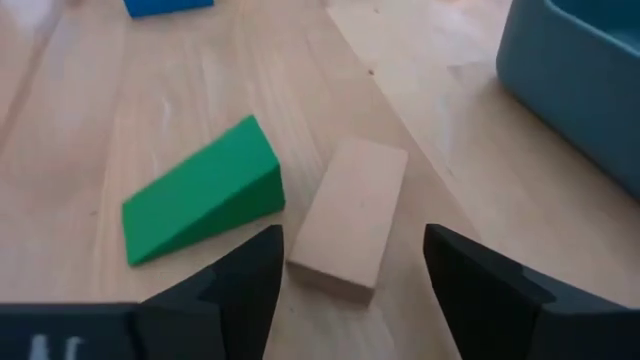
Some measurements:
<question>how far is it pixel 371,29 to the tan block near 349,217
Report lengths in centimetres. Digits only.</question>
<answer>16.3</answer>
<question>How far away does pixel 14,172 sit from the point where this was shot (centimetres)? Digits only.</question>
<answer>13.8</answer>
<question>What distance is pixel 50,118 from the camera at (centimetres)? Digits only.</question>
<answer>16.0</answer>
